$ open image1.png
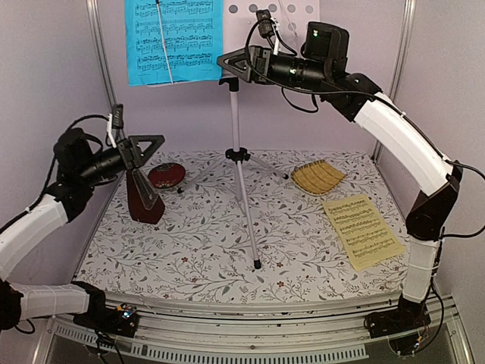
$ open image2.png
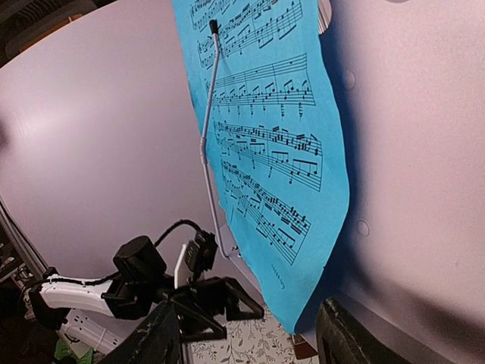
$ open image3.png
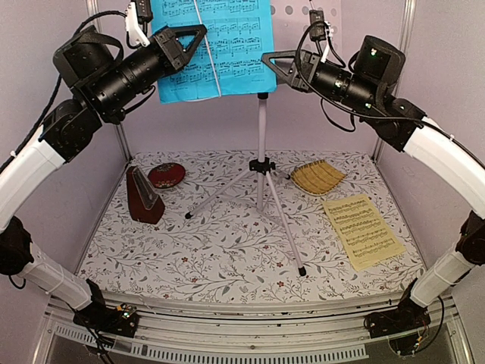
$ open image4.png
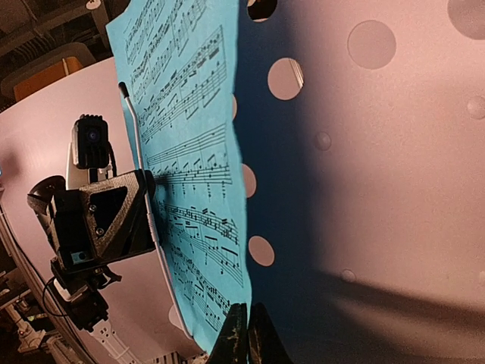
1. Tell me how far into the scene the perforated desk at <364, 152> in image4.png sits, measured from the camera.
Around 9.1 cm
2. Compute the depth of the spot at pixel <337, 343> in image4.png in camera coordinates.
Around 11.5 cm
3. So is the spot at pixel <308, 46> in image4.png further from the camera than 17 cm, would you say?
Nope
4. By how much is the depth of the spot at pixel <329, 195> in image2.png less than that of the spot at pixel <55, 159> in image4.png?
47.5 cm
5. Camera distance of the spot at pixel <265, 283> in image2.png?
Around 15.7 cm
